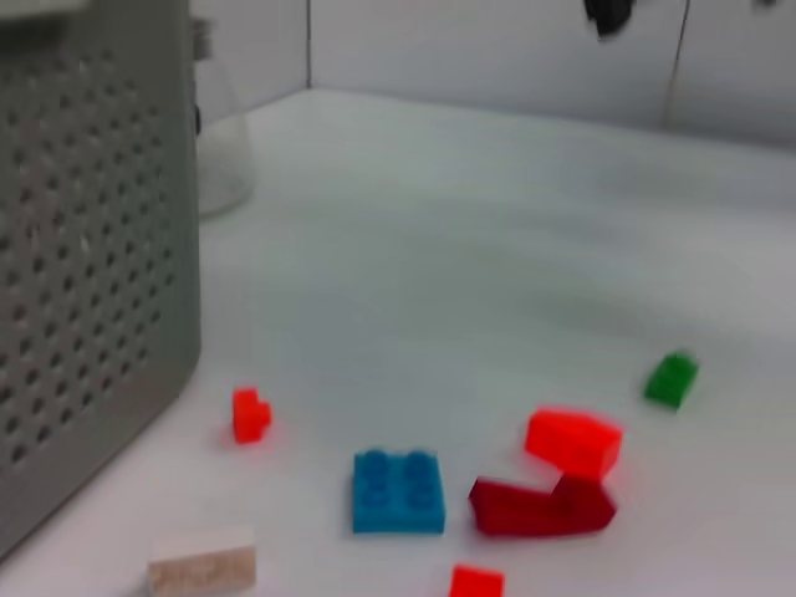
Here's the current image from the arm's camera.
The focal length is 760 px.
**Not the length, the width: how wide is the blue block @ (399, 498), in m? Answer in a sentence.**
The physical width of the blue block @ (399, 498) comes out to 0.031 meters.

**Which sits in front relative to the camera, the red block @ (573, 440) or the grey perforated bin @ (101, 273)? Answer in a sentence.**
Weighing the red block @ (573, 440) against the grey perforated bin @ (101, 273) for camera distance, the nearer is the grey perforated bin.

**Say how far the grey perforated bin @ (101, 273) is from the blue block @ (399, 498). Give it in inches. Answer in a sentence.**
The straight-line distance between the grey perforated bin @ (101, 273) and the blue block @ (399, 498) is 4.9 inches.

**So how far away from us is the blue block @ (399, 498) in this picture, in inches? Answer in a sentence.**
The distance between the lens and the blue block @ (399, 498) is 10.3 inches.

